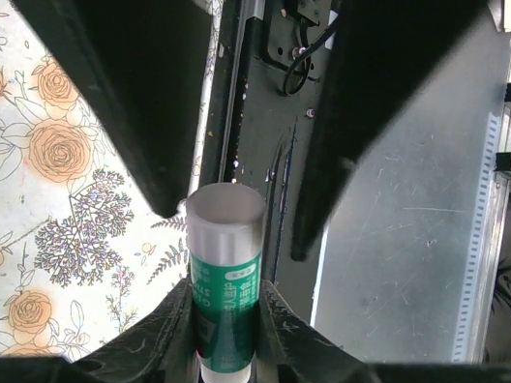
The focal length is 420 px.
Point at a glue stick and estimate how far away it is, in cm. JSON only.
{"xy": [225, 205], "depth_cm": 10.3}
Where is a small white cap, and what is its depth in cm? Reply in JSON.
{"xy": [228, 382], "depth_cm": 13.9}
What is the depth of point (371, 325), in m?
0.496
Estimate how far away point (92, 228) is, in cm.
28.7
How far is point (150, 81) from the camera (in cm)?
8.7
